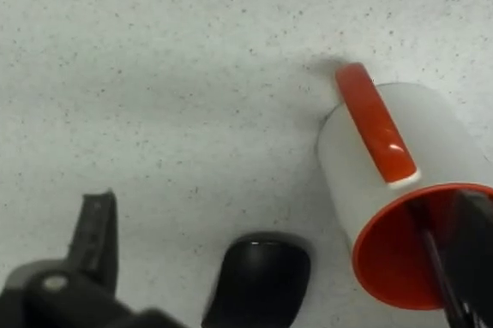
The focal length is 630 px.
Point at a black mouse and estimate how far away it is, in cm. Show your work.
Position in the image: (264, 265)
Endpoints: (219, 274), (301, 301)
Apparent size = sqrt((301 - 219)^2 + (301 - 274)^2) = 86 px
True size: about 6.2 cm
Distance = focal length * true size / apparent size = 630 * 6.2 / 86 = 45.4 cm
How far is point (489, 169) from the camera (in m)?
0.300
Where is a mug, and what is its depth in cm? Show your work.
Position in the image: (398, 152)
Endpoints: (340, 223), (467, 132)
Apparent size = sqrt((467 - 340)^2 + (223 - 132)^2) = 156 px
True size: about 7.9 cm
Distance = focal length * true size / apparent size = 630 * 7.9 / 156 = 31.9 cm
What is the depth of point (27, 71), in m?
0.369
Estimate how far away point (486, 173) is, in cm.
29.4
